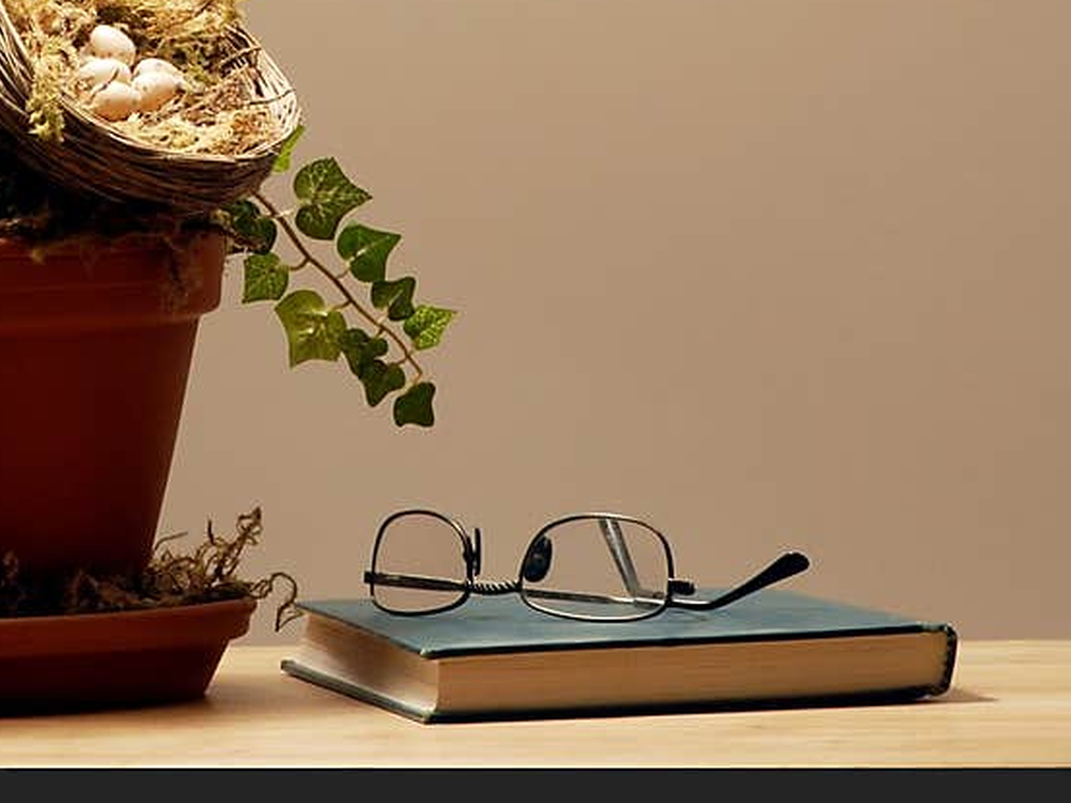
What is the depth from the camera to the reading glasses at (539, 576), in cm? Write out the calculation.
Edge pixels: (367, 562), (808, 571)
Physical size parallel to the image plane ≈ 13.8 cm
Size in the image = √((808 − 367)² + (571 − 562)²) = 441 px
Focal length ≈ 6560 px
Depth = focal length × physical size ÷ size in the image = 6560 × 13.8 ÷ 441 = 205.3 cm
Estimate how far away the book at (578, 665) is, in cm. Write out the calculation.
Edge pixels: (281, 665), (955, 652)
Physical size parallel to the image plane ≈ 20.4 cm
Size in the image = √((955 − 281)² + (665 − 652)²) = 674 px
Depth = focal length × physical size ÷ size in the image = 6560 × 20.4 ÷ 674 = 198.6 cm
